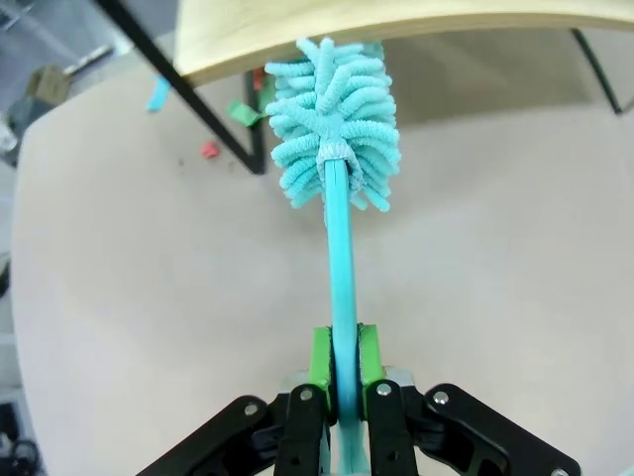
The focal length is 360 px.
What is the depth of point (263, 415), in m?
0.10
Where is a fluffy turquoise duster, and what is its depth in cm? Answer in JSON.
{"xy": [333, 109], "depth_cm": 14.4}
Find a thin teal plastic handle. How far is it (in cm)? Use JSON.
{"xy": [335, 169], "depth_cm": 14.3}
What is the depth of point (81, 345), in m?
0.33
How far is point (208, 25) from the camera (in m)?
0.18
